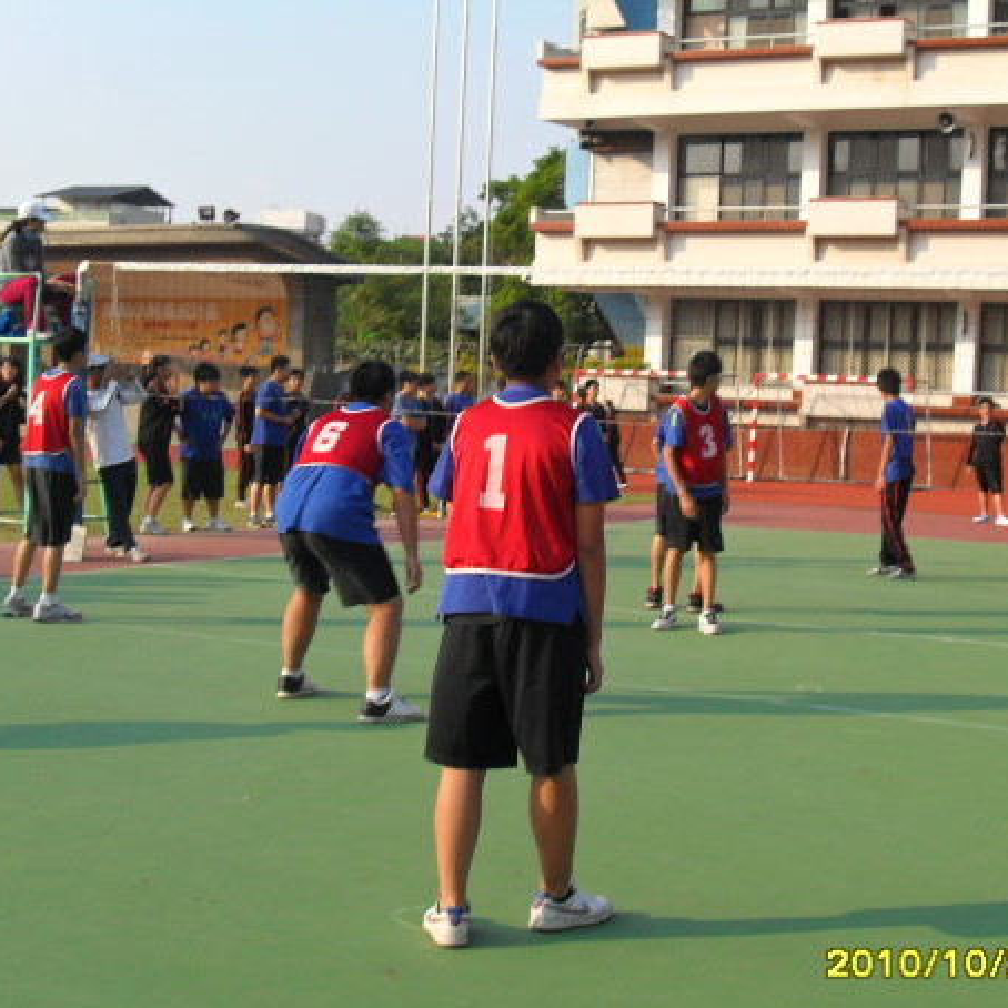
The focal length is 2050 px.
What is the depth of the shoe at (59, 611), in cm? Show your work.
Edge pixels: (31, 614), (81, 614)
Real size across the view ≈ 29.3 cm
Size in pixels = 81 - 31 = 50 px
Distance from the camera = focal length × real size / size in pixels = 2050 × 29.3 / 50 = 1201.3 cm
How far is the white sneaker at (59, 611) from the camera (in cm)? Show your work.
Edge pixels: (31, 614), (81, 614)
Real size across the view ≈ 29.3 cm
Size in pixels = 81 - 31 = 50 px
Distance from the camera = focal length × real size / size in pixels = 2050 × 29.3 / 50 = 1201.3 cm
